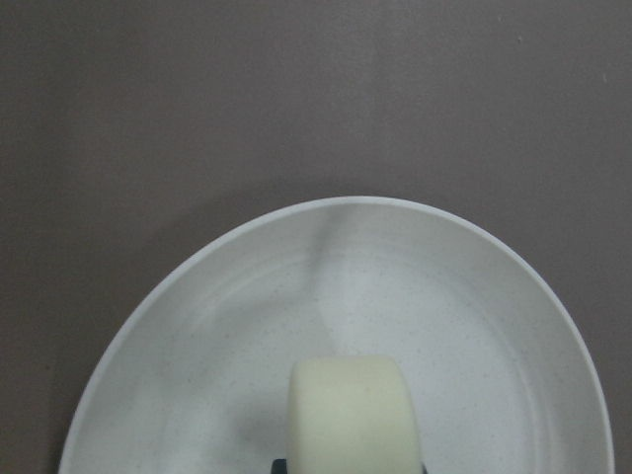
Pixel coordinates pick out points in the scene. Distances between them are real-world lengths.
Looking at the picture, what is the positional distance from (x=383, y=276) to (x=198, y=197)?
0.081 metres

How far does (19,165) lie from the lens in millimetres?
169

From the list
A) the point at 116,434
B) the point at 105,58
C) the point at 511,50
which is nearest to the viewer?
the point at 116,434

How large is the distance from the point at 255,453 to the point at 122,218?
102mm

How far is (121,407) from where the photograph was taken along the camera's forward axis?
0.499 feet

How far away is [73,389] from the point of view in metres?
0.164

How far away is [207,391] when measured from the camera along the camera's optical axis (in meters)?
0.170

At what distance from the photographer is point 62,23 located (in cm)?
18.0

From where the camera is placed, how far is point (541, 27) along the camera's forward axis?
9.29 inches

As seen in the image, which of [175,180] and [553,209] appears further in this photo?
[553,209]

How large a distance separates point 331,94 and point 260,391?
0.421ft

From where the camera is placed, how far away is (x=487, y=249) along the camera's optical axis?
0.183 m

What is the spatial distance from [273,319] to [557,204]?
149mm

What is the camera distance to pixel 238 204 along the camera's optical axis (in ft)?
0.613

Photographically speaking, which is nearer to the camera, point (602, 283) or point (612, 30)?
point (602, 283)

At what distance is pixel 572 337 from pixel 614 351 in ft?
0.175

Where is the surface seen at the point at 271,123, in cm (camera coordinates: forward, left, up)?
(19.4, 1.9, 4.9)

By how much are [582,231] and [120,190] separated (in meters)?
0.211

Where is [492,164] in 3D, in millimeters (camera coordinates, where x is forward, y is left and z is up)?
(218, -83, 36)

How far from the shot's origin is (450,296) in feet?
0.637

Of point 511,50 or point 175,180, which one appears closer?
point 175,180

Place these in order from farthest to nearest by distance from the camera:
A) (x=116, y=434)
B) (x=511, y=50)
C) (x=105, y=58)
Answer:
(x=511, y=50)
(x=105, y=58)
(x=116, y=434)

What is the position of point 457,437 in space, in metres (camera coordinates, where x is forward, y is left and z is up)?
(0.190, -0.059, -0.082)
